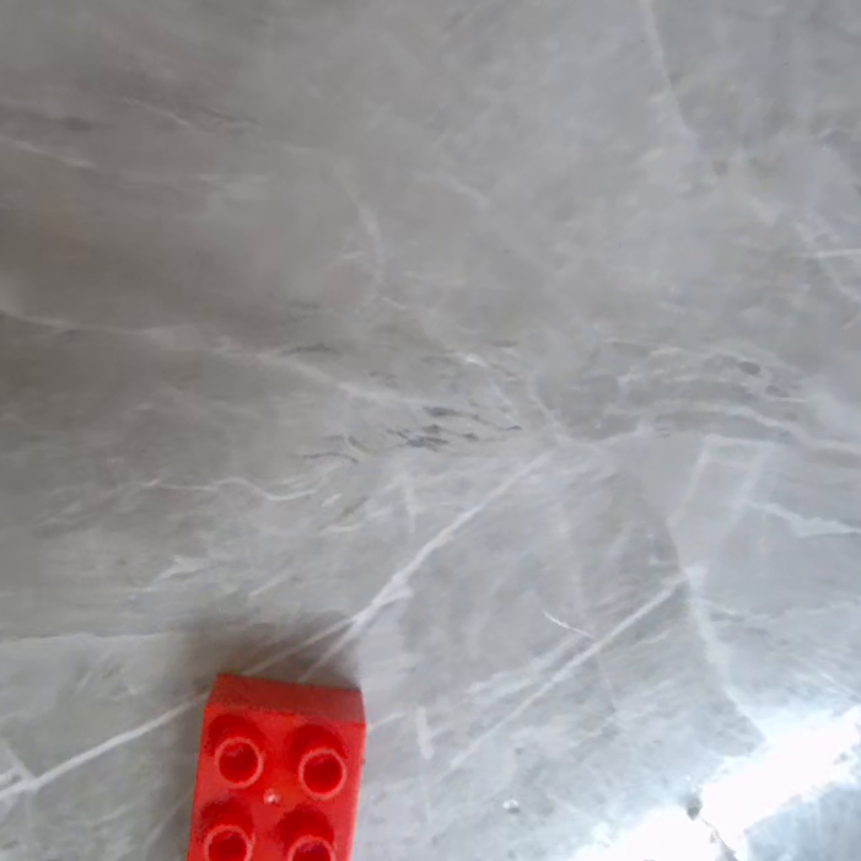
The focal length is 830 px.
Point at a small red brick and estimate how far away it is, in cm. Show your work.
Location: (272, 824)
Endpoints: (192, 815), (353, 834)
Size in pixels = √((353 - 192)² + (834 - 815)²) = 162 px
Physical size ≈ 3.2 cm
Depth = focal length × physical size / size in pixels = 830 × 3.2 / 162 = 16.4 cm
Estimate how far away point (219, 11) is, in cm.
17.1
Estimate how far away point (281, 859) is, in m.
0.163
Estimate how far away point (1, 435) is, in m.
0.175
